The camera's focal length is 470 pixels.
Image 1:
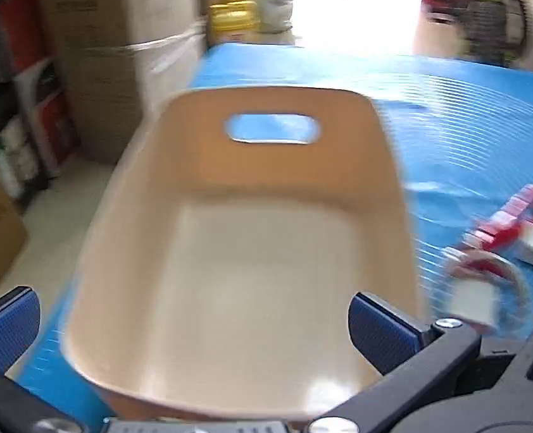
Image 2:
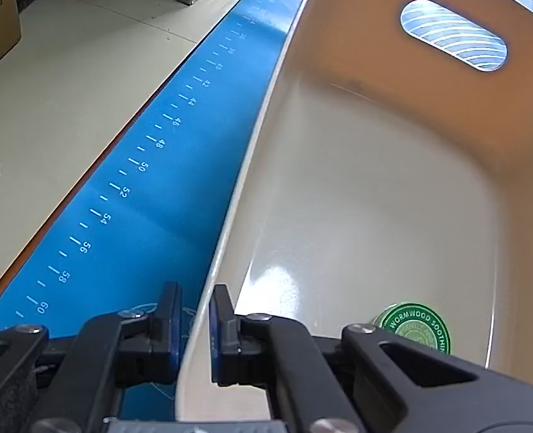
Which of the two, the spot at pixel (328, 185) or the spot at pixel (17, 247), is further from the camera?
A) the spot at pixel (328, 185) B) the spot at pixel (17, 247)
B) the spot at pixel (17, 247)
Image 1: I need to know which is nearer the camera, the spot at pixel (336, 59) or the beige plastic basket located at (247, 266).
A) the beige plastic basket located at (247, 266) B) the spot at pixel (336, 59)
A) the beige plastic basket located at (247, 266)
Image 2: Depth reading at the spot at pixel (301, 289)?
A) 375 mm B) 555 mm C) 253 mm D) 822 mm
C) 253 mm
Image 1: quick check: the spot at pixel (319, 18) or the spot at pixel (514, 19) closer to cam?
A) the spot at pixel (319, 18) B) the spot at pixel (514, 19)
B) the spot at pixel (514, 19)
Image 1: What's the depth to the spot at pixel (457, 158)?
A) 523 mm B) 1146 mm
A) 523 mm
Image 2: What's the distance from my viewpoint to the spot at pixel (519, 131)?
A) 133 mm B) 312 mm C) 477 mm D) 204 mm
B) 312 mm
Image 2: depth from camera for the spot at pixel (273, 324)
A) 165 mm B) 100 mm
B) 100 mm
